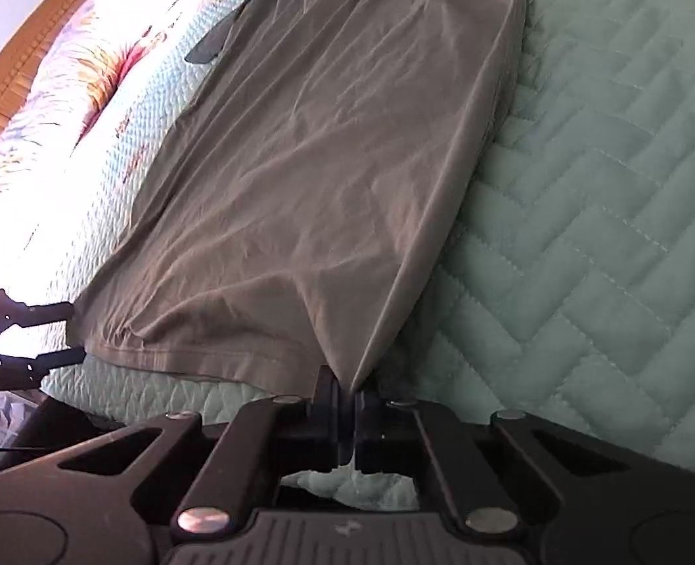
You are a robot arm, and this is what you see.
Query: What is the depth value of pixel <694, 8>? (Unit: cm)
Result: Pixel <694, 8> sits about 13.3cm away.
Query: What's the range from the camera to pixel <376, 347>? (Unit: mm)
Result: That's 150mm.
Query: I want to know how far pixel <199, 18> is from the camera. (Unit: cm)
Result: It's 103.1cm away.
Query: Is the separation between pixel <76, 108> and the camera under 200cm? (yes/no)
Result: yes
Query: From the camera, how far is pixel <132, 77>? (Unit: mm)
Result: The camera is 1232mm from pixel <132, 77>.
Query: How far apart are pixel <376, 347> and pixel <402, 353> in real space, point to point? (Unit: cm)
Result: roughly 1.6cm
